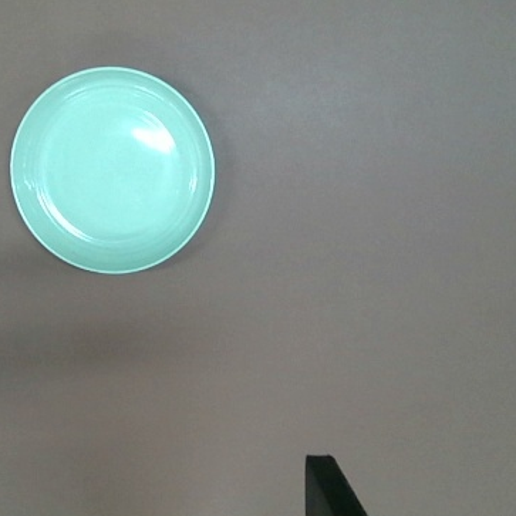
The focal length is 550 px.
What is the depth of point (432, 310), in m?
0.58
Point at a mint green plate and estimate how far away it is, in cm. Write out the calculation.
Position in the image: (111, 165)
Edges: (66, 77), (158, 261)
Span in the image = sqrt((158 - 66)**2 + (261 - 77)**2) = 206 px
Real span ~ 19.7 cm
Depth = focal length * real span / span in the image = 550 * 19.7 / 206 = 52.6 cm
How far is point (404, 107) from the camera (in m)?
0.54
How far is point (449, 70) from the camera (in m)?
0.54
